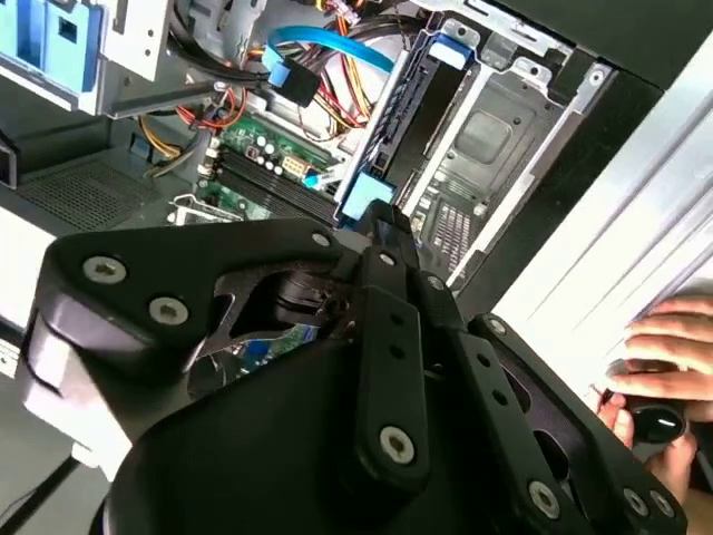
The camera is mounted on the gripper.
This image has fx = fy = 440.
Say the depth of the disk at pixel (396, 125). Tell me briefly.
Close to 0.223 meters.
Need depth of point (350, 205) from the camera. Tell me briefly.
About 0.246 meters.
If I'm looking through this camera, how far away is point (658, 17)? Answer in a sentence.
It's roughly 0.162 meters from the lens.
